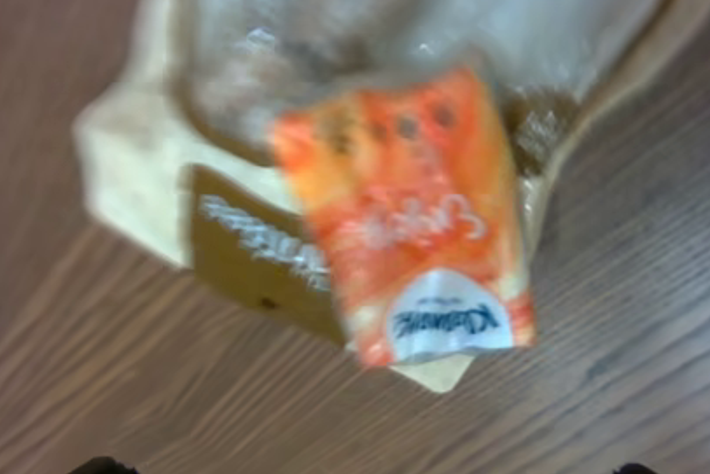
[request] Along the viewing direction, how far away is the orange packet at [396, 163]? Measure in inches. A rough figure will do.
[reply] 5 inches
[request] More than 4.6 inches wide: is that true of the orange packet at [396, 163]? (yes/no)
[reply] No
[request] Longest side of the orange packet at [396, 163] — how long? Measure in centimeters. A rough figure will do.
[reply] 7 centimeters
